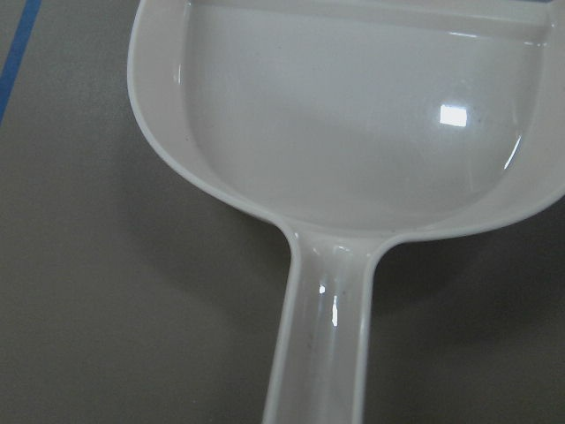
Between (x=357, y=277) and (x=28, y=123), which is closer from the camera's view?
(x=357, y=277)

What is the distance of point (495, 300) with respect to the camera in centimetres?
20.9

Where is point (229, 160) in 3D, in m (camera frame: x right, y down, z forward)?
(-0.030, -0.030, 0.230)

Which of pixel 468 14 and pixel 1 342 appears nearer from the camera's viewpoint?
pixel 1 342

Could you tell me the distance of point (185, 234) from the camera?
0.225 metres

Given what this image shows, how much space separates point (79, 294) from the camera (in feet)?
0.725

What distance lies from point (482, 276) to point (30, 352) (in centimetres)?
24.0

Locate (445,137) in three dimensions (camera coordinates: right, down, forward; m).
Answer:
(0.090, -0.043, 0.227)

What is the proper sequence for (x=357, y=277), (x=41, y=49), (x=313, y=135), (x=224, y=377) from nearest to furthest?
(x=357, y=277), (x=224, y=377), (x=313, y=135), (x=41, y=49)

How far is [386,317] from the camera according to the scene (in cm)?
21.0

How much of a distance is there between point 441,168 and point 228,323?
0.141 metres

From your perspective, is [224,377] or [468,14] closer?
[224,377]

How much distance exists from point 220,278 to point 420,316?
10.5 cm

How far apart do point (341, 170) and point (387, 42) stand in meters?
0.083

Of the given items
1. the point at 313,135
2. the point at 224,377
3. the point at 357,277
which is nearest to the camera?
the point at 357,277

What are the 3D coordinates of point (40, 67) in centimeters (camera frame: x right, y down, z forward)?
(-14.9, -9.0, 25.1)

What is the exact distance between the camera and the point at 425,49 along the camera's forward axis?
23.8 centimetres

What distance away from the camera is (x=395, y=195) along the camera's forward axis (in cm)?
22.1

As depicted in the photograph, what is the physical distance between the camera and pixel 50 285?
223 mm

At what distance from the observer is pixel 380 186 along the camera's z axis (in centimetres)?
22.3

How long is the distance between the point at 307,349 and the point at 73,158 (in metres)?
0.177

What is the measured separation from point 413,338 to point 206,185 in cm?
13.0

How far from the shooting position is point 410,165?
225mm
